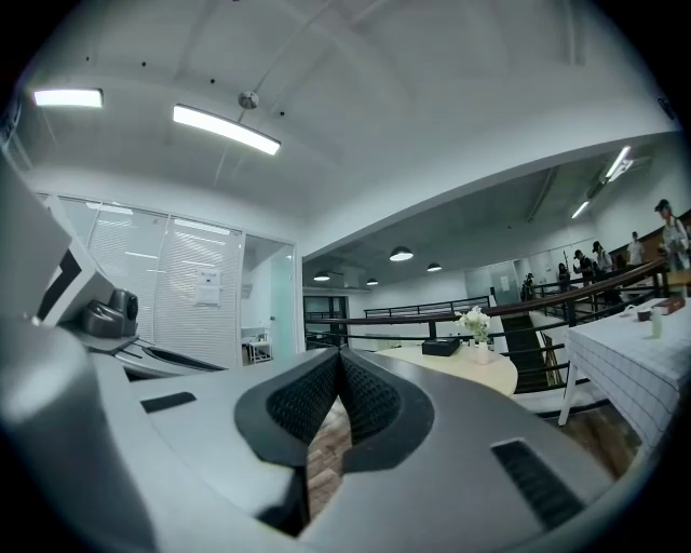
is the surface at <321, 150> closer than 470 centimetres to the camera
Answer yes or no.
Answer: yes
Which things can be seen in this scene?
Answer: The scene contains a gripper, ceiling lights, glass partitions with blinds, tables, white flowers, a dark box, railings, a staircase and several people.
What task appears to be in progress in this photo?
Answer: The gripper appears to be idle or moving through the room, as it is not holding any object.
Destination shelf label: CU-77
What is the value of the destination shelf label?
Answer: The destination shelf label is CU-77.
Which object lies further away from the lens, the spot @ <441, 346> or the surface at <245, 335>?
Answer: the surface at <245, 335>
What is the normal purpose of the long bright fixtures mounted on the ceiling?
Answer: Lighting the room
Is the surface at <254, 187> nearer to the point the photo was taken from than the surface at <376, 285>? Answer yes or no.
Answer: yes
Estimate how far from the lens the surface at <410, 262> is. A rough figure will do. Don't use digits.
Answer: five hundred eighty-three centimetres
